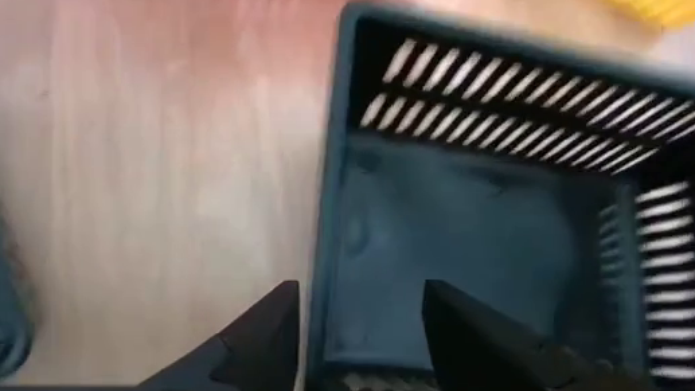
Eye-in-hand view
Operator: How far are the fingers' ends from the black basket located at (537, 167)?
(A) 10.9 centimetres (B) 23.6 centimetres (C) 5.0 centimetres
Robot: A
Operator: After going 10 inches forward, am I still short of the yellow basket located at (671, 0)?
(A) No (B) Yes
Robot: A
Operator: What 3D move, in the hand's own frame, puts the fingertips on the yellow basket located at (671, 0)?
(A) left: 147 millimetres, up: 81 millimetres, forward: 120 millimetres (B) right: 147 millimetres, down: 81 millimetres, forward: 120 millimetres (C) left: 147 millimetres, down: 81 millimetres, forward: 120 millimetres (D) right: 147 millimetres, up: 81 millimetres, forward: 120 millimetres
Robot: D
